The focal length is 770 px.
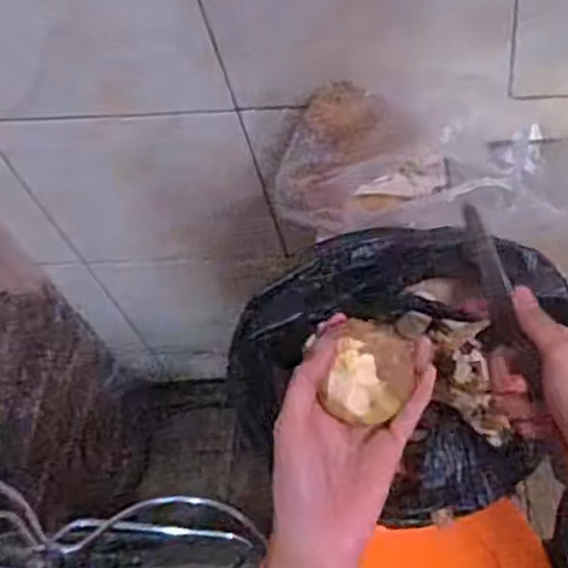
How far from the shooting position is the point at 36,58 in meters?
0.832

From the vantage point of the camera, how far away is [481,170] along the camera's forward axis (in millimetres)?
720

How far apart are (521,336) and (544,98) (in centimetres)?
38.8

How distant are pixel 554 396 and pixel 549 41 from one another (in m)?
0.427

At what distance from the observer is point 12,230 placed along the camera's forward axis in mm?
1106

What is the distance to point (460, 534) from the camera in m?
0.572

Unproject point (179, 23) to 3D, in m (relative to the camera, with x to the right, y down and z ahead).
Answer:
(-0.098, -0.256, 0.770)

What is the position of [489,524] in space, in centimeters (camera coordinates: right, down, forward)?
(15.5, 18.0, 56.5)

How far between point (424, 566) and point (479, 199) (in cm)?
35.0

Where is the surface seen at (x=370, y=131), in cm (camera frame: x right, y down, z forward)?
(8.9, -15.4, 76.9)

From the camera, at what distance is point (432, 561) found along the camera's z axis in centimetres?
57.2

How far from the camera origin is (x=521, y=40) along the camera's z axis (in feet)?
2.341

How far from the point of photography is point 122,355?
52.96 inches

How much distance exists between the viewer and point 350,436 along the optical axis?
450mm

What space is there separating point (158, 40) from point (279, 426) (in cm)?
50.6

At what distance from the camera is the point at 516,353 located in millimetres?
452
